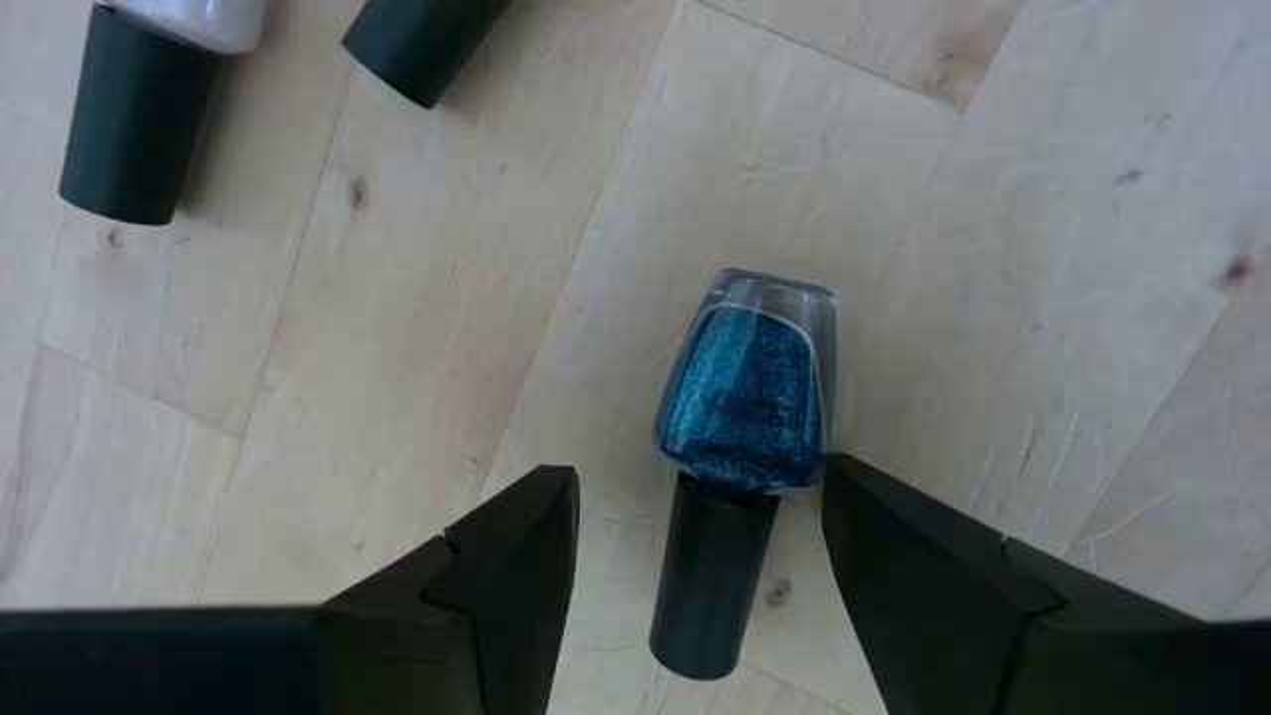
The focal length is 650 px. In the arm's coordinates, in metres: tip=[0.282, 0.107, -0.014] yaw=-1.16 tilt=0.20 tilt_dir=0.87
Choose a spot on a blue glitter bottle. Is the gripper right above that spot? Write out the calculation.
Blue glitter bottle: pixel (741, 406)
Spot straight below the gripper: (700, 476)
Error right in the image ≈ 0.005 m
Error up in the image ≈ 0.017 m
Image right, in the arm's axes = (cos(yaw), sin(yaw)) = (cos(-1.16), sin(-1.16)) = (0.399, -0.917)
Image up, in the arm's axes = (-sin(yaw), cos(yaw)) = (0.917, 0.399)
Move = error right × image right + error up × image up = 0.005 × (0.399, -0.917) + 0.017 × (0.917, 0.399) = (0.018, 0.002) m
Goal = tip + move = (0.282, 0.107) + (0.018, 0.002) = (0.300, 0.109) m
Length of the move = √(0.018² + 0.002²) = 0.018 m
Lined up (within 0.02 m)? 0.018 < 0.02, so yes
